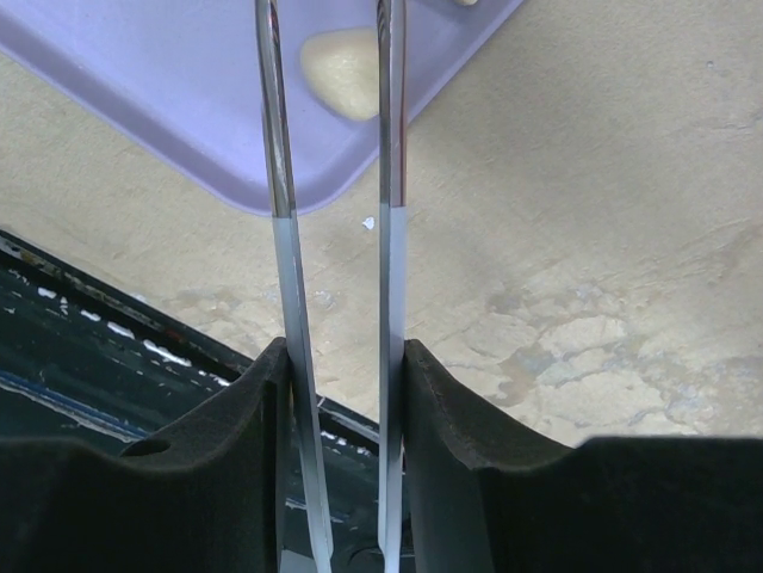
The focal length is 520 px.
**Question:** What's the fingertip-to-target distance if the target is the lilac tray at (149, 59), in centimetres? Round it.
**Answer:** approximately 12 cm

